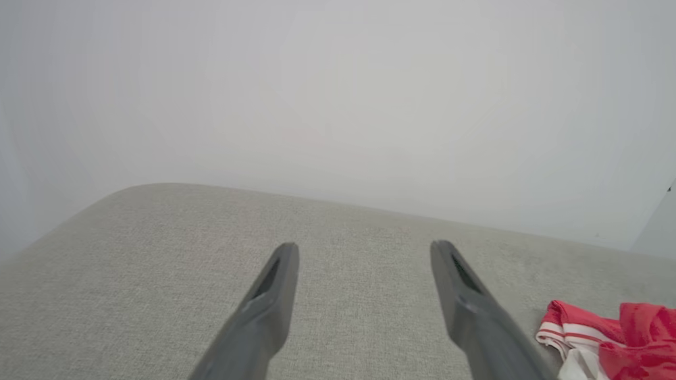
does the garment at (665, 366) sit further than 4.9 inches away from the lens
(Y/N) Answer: Y
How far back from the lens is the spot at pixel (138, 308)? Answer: 10.8 inches
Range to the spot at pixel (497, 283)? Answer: 13.2 inches
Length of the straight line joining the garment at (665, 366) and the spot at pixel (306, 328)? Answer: 10.1 inches
